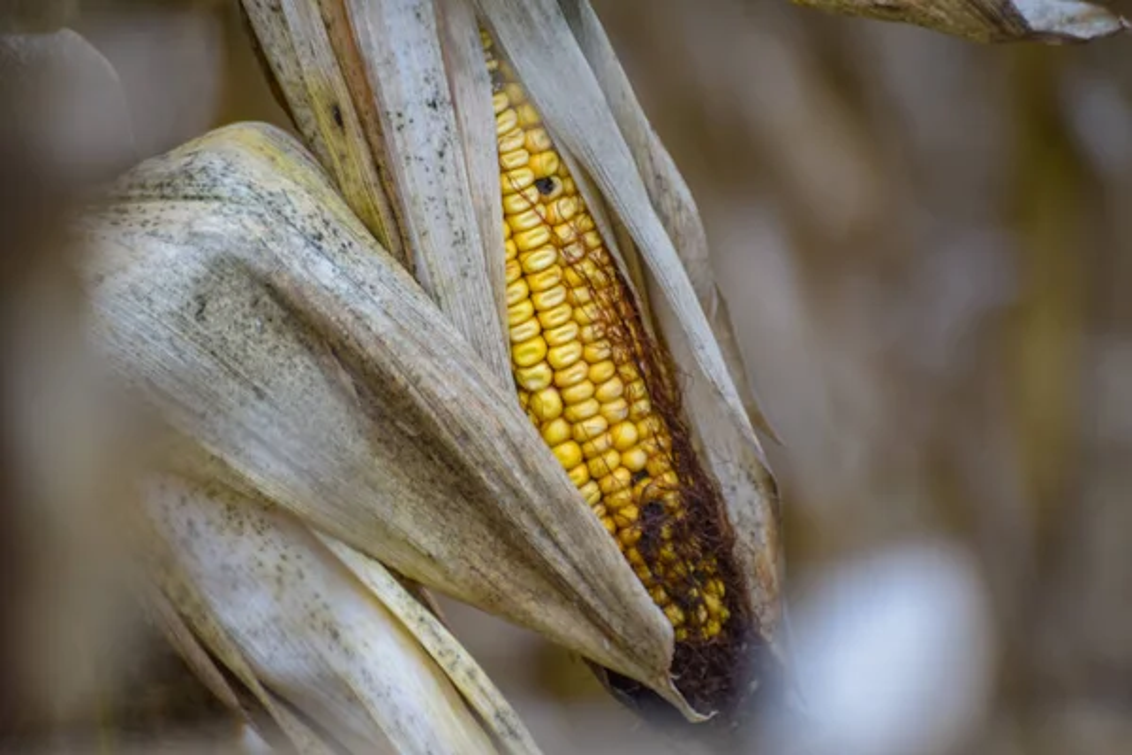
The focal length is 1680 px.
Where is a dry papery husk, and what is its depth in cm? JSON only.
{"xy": [348, 391], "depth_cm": 38.8}
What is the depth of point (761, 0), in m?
0.49
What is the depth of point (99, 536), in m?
0.39
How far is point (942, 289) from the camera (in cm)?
53.9
